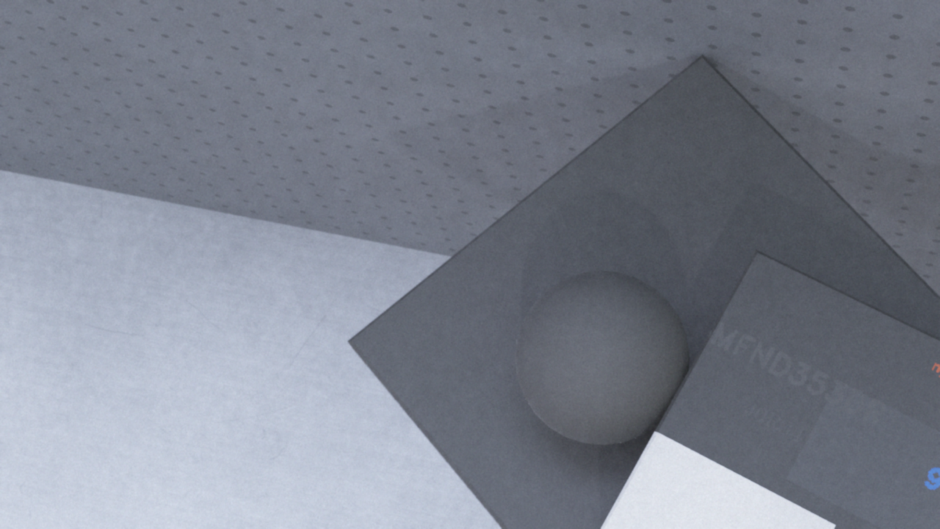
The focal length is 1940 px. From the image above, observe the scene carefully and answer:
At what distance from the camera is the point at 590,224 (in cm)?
47.8

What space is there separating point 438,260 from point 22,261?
6.22 inches

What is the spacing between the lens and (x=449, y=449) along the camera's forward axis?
18.26 inches

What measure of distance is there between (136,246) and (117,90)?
4.44 inches

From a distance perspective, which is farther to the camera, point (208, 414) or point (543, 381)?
point (208, 414)

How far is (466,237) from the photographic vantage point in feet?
2.234

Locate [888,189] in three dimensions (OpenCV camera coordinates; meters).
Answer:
(0.118, -0.021, 0.546)

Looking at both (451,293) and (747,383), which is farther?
(451,293)

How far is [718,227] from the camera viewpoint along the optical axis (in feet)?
1.552

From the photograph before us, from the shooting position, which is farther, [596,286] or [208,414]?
[208,414]

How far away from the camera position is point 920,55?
46.2 cm

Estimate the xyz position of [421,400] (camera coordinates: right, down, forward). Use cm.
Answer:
(-1.2, 3.3, 46.9)

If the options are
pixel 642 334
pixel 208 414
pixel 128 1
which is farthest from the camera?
pixel 208 414

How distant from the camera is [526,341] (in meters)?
0.437

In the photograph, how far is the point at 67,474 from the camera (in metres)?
0.699

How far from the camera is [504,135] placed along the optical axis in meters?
0.579

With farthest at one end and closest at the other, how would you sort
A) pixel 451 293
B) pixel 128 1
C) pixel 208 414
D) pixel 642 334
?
pixel 208 414 → pixel 128 1 → pixel 451 293 → pixel 642 334

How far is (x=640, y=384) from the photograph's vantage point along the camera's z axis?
0.428 m

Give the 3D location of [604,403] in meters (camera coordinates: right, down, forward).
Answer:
(0.030, 0.031, 0.428)

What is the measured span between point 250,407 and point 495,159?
0.156 metres

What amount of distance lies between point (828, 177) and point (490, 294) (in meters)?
0.125

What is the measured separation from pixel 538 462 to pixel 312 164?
21.5cm

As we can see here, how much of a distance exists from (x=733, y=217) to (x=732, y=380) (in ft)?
0.185
